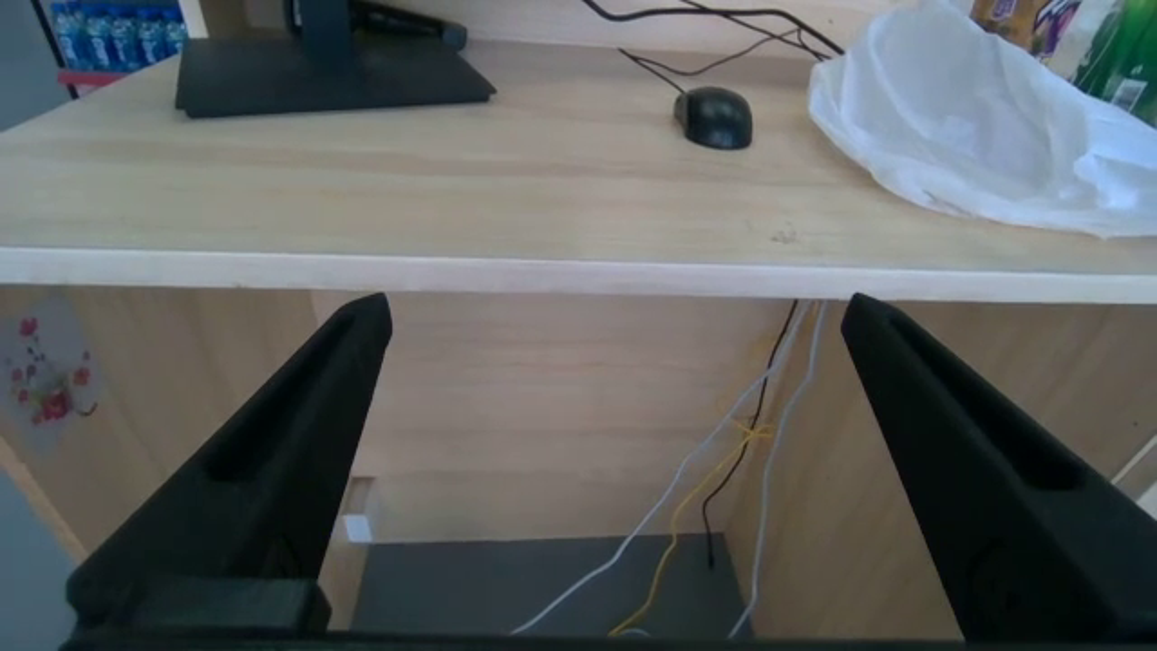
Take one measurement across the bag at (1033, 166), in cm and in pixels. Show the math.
Physical size ~ 21.9 cm
Opposite edges: (850, 49), (1141, 236)
Apparent size = sqrt((1141 - 850)**2 + (236 - 49)**2) = 346 px
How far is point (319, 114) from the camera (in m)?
0.426
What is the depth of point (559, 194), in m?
0.348
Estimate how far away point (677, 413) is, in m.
1.017
